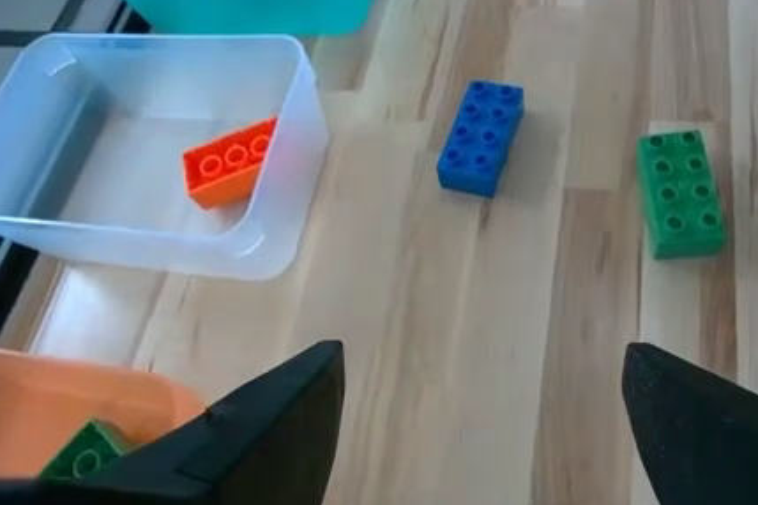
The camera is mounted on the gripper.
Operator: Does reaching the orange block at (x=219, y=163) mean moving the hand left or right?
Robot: left
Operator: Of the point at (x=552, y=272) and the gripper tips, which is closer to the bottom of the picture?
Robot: the gripper tips
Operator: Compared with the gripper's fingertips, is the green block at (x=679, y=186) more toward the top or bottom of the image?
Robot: top
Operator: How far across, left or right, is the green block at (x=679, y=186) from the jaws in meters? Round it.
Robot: 0.11 to the right
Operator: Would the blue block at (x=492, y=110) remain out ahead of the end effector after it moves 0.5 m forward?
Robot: no
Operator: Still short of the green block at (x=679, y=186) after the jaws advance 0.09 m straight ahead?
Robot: yes
